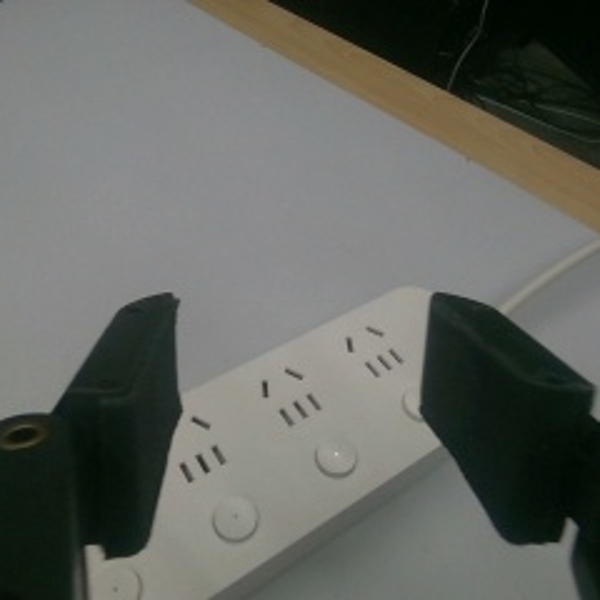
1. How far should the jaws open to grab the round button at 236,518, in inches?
Something like 0.6 inches.
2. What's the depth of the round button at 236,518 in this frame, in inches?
Close to 6.9 inches.
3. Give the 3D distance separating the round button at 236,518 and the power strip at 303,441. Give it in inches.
Looks like 1.4 inches.
